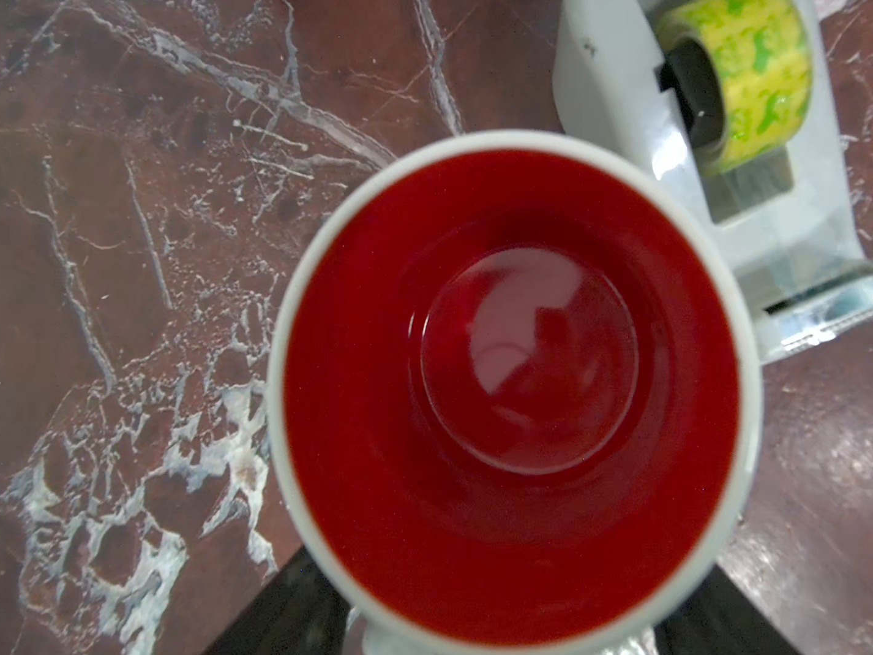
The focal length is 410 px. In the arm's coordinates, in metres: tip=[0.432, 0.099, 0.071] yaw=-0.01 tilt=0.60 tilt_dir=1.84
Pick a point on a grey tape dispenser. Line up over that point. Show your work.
Grey tape dispenser: at (605, 58)
Spot straight below the gripper: (526, 462)
Error right in the image ≈ 0.026 m
Error up in the image ≈ 0.106 m
Image right, in the arm's axes = (cos(yaw), sin(yaw)) = (cos(-0.01), sin(-0.01)) = (1.000, -0.010)
Image up, in the arm's axes = (-sin(yaw), cos(yaw)) = (0.010, 1.000)
Move = error right × image right + error up × image up = 0.026 × (1.000, -0.010) + 0.106 × (0.010, 1.000) = (0.027, 0.106) m
Goal = tip + move = (0.432, 0.099) + (0.027, 0.106) = (0.459, 0.205) m
Distance to move = √(0.027² + 0.106²) = 0.109 m
Lined up to begin with (within 0.02 m)? 0.109 ≥ 0.02, so no
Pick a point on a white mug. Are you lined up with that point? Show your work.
White mug: at (510, 377)
Spot straight below the gripper: (526, 462)
Error right in the image ≈ -0.004 m
Error up in the image ≈ 0.030 m
Image right, in the arm's axes = (cos(yaw), sin(yaw)) = (cos(-0.01), sin(-0.01)) = (1.000, -0.010)
Image up, in the arm's axes = (-sin(yaw), cos(yaw)) = (0.010, 1.000)
Move = error right × image right + error up × image up = -0.004 × (1.000, -0.010) + 0.030 × (0.010, 1.000) = (-0.004, 0.030) m
Goal = tip + move = (0.432, 0.099) + (-0.004, 0.030) = (0.428, 0.129) m
Distance to move = √((-0.004)² + 0.030²) = 0.030 m
Lined up (within 0.02 m)? 0.030 ≥ 0.02, so no
